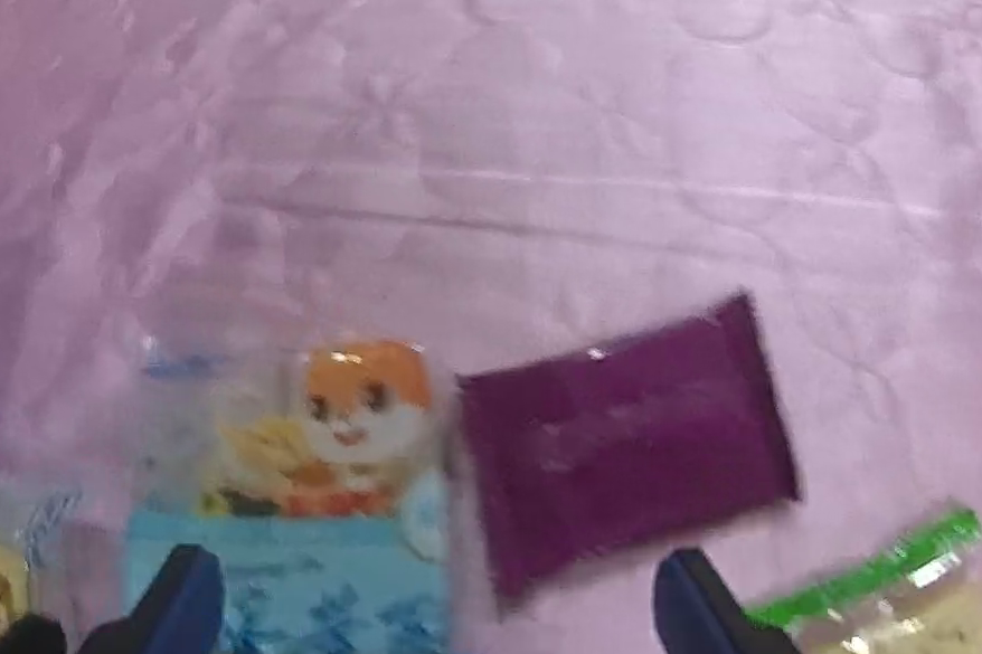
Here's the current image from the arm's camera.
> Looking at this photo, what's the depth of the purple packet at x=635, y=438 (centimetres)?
15.6 centimetres.
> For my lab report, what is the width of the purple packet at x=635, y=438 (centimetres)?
4.9 centimetres.
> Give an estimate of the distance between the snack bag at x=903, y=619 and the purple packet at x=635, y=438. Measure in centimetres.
8.4 centimetres.
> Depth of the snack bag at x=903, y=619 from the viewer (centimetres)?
13.0 centimetres.
